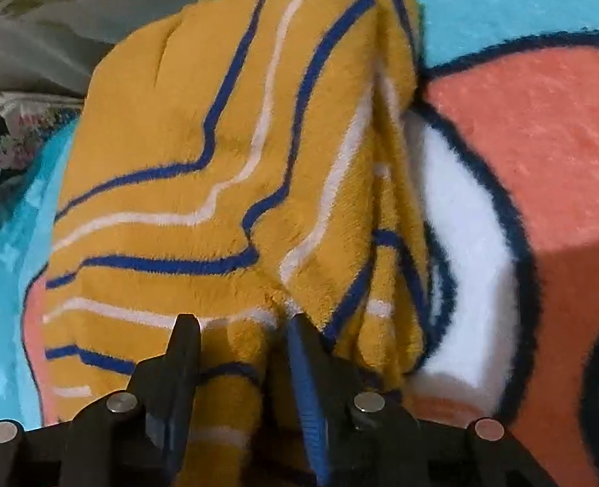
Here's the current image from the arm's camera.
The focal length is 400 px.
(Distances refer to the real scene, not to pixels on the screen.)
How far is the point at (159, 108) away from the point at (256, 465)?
~14.9 cm
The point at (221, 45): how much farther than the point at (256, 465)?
~4.6 cm
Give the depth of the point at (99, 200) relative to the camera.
~17.3 cm
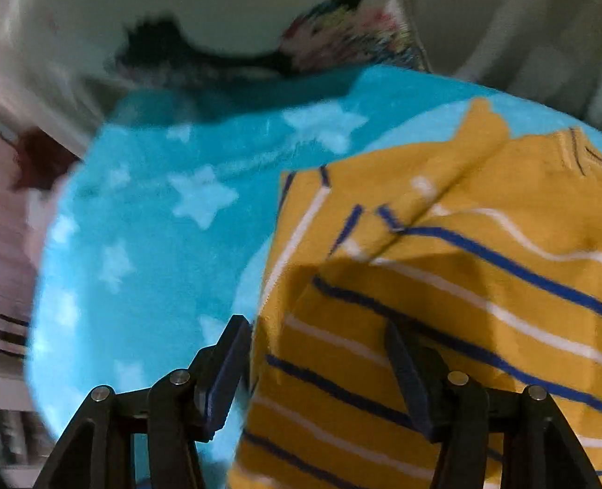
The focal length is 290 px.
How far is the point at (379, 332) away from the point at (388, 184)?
~6.2 cm
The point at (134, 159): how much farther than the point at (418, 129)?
~8.4 cm
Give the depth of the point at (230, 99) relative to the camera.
~20.9 cm
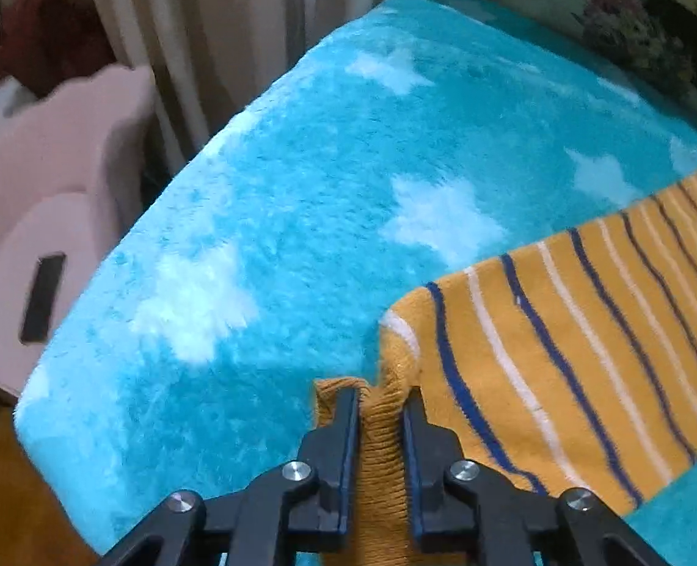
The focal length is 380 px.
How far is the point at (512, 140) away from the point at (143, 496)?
~24.4 cm
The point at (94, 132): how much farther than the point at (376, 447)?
~40.9 cm
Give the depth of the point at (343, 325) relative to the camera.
~13.9 cm
